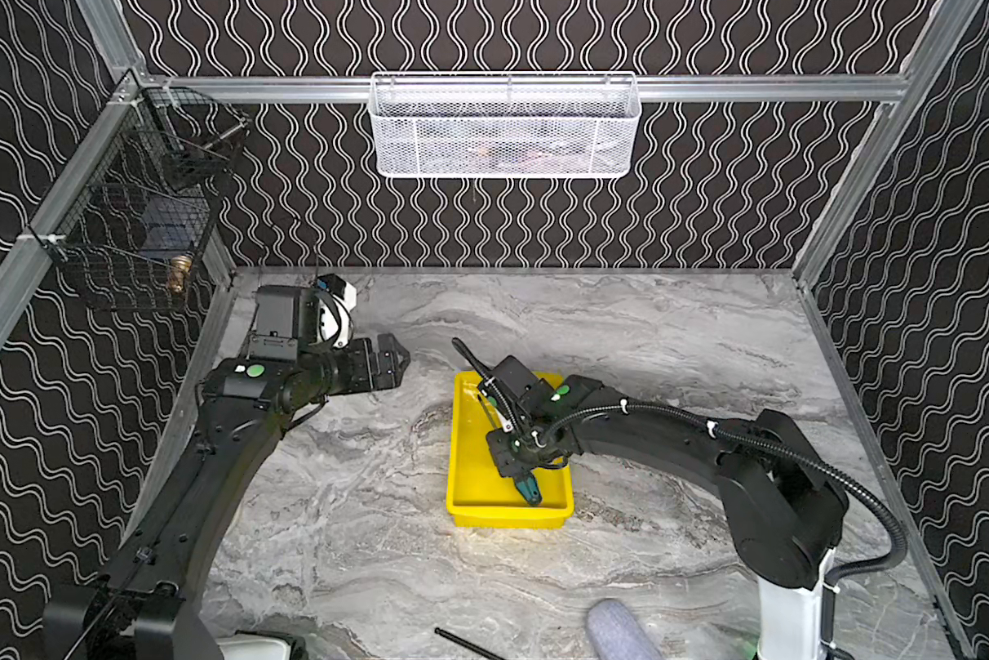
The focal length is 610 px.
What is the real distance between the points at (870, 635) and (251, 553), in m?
0.856
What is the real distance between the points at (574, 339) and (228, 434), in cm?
72.7
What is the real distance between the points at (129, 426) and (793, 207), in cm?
121.2
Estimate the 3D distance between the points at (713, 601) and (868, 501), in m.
0.471
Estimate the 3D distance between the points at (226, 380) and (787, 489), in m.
0.515
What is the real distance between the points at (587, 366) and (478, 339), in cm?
20.3
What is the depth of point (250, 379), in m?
0.563
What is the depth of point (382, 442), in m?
0.992
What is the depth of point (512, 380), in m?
0.736
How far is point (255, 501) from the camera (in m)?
0.927
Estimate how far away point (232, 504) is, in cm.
50.6
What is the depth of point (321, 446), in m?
0.987
